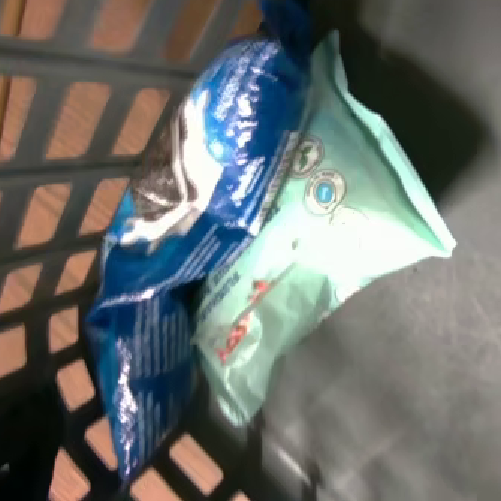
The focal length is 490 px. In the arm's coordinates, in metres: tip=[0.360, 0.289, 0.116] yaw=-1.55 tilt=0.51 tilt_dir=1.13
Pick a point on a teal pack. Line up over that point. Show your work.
Teal pack: pixel (353, 226)
Spot straight below the gripper: (401, 273)
Gap right in the picture ≈ -0.006 m
Gap up in the picture ≈ 0.024 m
Picture right, in the arm's axes = (cos(yaw), sin(yaw)) = (cos(-1.55), sin(-1.55)) = (0.021, -1.000)
Picture up, in the arm's axes = (-sin(yaw), cos(yaw)) = (1.000, 0.021)
Move = gap right · picture right + gap up · picture up = -0.006 · (0.021, -1.000) + 0.024 · (1.000, 0.021) = (0.024, 0.007) m
Goal = tip + move = (0.360, 0.289) + (0.024, 0.007) = (0.384, 0.296) m
Length of the move = √(0.024² + 0.007²) = 0.025 m
Lined up before the move (within 0.02 m)? 0.025 ≥ 0.02, so no
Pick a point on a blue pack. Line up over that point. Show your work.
Blue pack: pixel (198, 201)
Spot straight below the gripper: (401, 273)
Gap right in the picture ≈ -0.052 m
Gap up in the picture ≈ 0.029 m
Picture right, in the arm's axes = (cos(yaw), sin(yaw)) = (cos(-1.55), sin(-1.55)) = (0.021, -1.000)
Picture up, in the arm's axes = (-sin(yaw), cos(yaw)) = (1.000, 0.021)
Move = gap right · picture right + gap up · picture up = -0.052 · (0.021, -1.000) + 0.029 · (1.000, 0.021) = (0.028, 0.053) m
Goal = tip + move = (0.360, 0.289) + (0.028, 0.053) = (0.388, 0.342) m
Length of the move = √(0.028² + 0.053²) = 0.060 m
Lined up before the move (within 0.02 m)? 0.060 ≥ 0.02, so no
